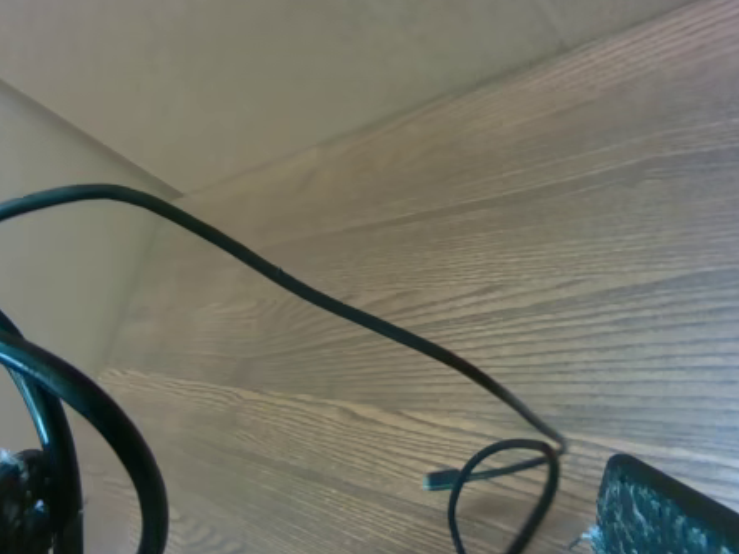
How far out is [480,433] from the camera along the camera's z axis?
43.1cm

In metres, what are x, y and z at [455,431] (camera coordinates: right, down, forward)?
(0.070, 0.127, 0.447)

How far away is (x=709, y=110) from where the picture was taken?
0.423m

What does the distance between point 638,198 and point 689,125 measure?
0.221ft

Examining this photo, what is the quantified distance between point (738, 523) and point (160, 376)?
0.862 m

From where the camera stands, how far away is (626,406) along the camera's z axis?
37.0 cm

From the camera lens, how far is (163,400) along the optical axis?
2.605ft

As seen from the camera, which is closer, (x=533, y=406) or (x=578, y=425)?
(x=578, y=425)

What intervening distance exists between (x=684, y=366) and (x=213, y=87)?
676 millimetres

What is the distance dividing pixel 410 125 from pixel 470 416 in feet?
1.246

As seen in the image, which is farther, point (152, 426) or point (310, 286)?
point (152, 426)

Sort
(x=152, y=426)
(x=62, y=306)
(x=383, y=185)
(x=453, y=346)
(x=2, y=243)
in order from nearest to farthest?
(x=453, y=346) → (x=383, y=185) → (x=152, y=426) → (x=2, y=243) → (x=62, y=306)

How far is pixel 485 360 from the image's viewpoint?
45.8 centimetres

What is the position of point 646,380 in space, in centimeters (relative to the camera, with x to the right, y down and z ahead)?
(18.4, 6.9, 36.8)

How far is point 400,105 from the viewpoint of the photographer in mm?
692

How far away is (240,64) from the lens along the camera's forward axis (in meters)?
0.704

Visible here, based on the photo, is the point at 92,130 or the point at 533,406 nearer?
the point at 533,406

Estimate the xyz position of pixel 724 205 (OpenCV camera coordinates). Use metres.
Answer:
(0.244, -0.049, 0.385)

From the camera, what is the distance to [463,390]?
45.9cm

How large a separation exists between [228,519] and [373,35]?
1.833 feet

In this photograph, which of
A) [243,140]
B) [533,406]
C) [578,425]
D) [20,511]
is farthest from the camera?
[243,140]

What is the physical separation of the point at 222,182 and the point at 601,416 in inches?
32.11

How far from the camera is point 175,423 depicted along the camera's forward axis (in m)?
0.744
